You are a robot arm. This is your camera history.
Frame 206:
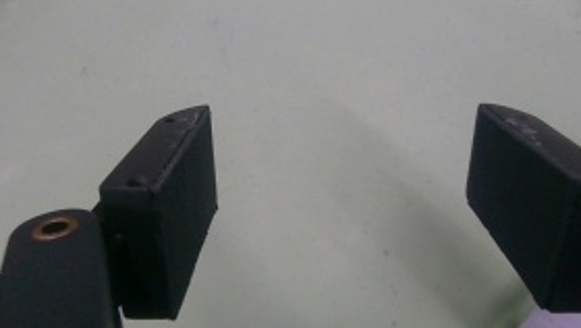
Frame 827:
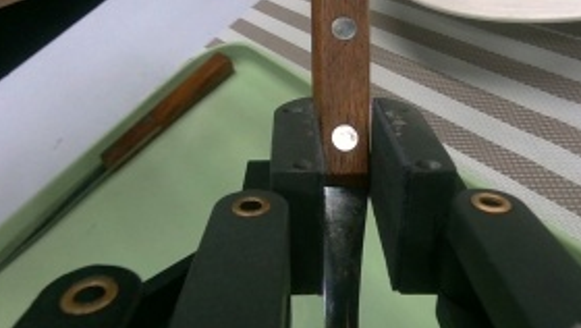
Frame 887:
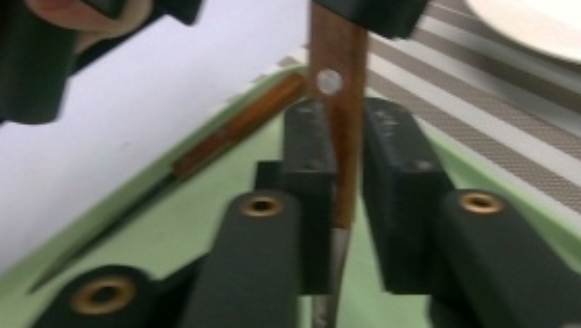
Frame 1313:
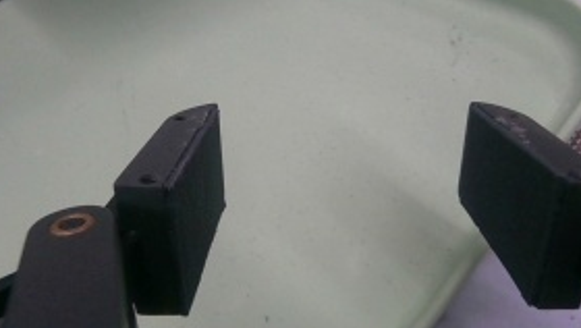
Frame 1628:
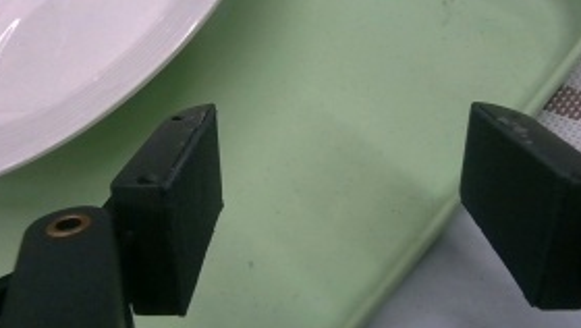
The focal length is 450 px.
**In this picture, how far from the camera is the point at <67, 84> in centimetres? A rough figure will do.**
21 centimeters.

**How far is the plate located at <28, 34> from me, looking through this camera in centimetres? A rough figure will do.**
23 centimeters.

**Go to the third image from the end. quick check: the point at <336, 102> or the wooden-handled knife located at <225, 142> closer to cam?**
The point at <336, 102>.

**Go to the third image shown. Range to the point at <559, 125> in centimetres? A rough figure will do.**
20 centimeters.

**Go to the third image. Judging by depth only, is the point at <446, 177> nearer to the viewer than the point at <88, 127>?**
Yes.

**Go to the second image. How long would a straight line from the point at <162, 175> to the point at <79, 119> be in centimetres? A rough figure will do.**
12 centimeters.

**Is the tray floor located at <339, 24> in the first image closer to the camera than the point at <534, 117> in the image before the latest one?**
No.

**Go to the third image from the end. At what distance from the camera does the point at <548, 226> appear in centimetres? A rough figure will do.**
17 centimeters.

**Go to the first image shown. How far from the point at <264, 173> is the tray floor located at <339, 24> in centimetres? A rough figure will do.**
7 centimeters.

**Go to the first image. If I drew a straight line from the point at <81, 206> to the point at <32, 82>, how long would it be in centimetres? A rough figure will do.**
9 centimeters.

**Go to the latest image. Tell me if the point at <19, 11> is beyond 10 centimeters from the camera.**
Yes.

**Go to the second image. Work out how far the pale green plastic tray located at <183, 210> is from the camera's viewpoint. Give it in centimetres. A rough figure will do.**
24 centimeters.

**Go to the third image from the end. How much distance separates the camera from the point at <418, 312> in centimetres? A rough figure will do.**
18 centimeters.

